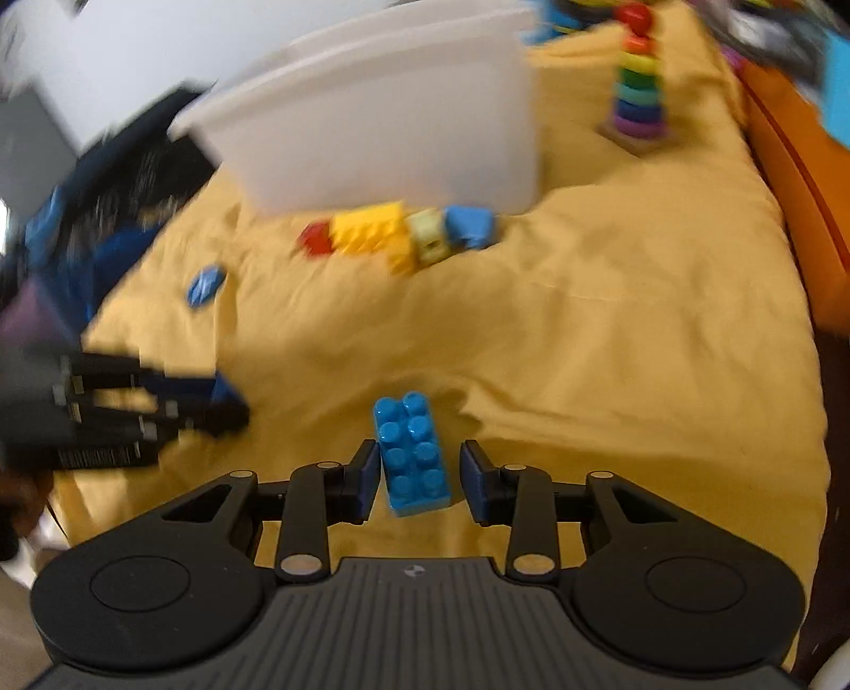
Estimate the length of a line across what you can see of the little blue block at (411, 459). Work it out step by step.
Actual span ~ 4.6 cm
Endpoints: (400, 400), (422, 512)
Apparent span = sqrt((422 - 400)**2 + (512 - 400)**2) = 114 px
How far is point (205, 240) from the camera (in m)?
0.329
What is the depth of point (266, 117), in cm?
20.4
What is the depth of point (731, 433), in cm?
12.3
